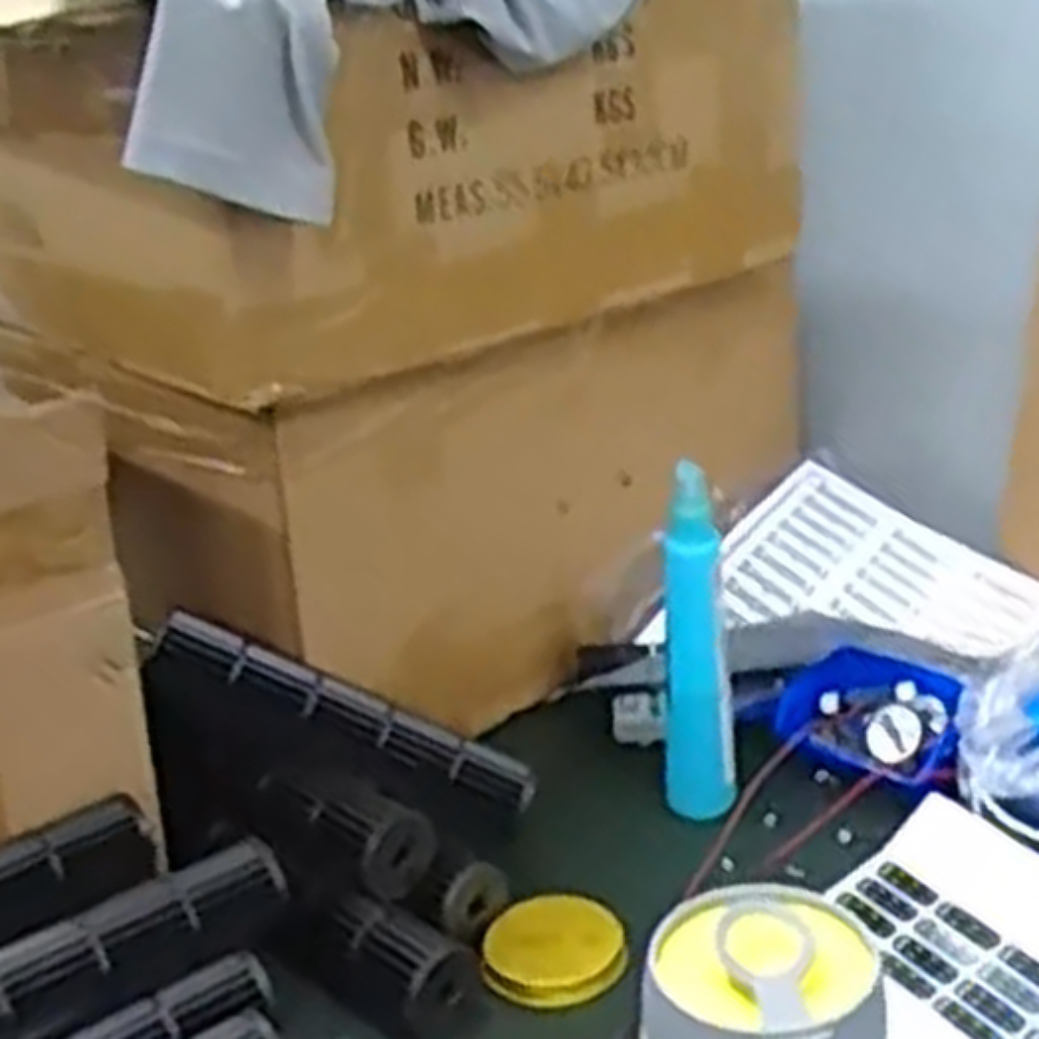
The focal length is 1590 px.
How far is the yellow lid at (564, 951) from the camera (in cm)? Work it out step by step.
Opposite edges: (480, 952), (628, 952)
Real span ≈ 7.5 cm
Span in the image = 628 - 480 = 148 px
Depth = focal length * real span / span in the image = 1590 * 7.5 / 148 = 80.6 cm
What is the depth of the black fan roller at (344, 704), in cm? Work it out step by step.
Opposite edges: (164, 624), (530, 799)
Real span ≈ 22.3 cm
Span in the image = sqrt((530 - 164)^2 + (799 - 624)^2) = 406 px
Depth = focal length * real span / span in the image = 1590 * 22.3 / 406 = 87.3 cm
